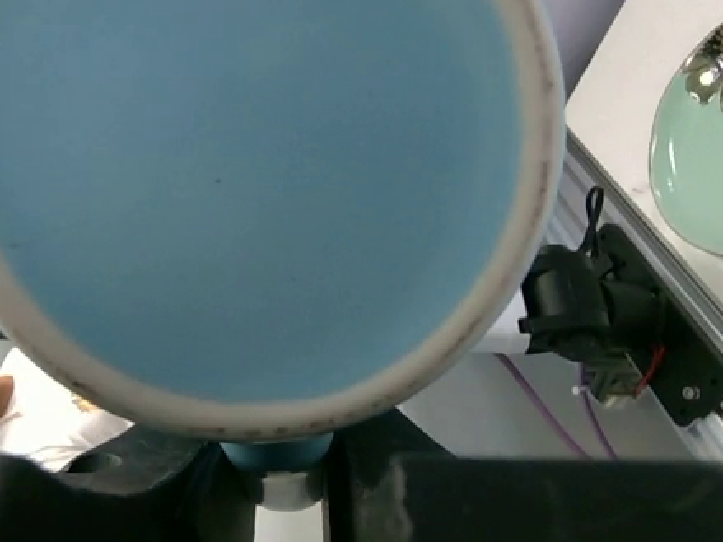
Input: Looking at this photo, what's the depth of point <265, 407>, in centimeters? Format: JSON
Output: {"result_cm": 8}
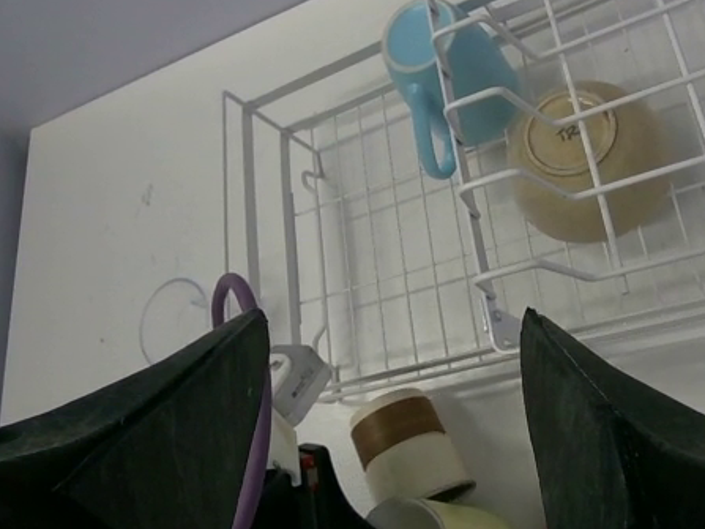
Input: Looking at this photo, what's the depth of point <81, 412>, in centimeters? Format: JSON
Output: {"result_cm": 9}
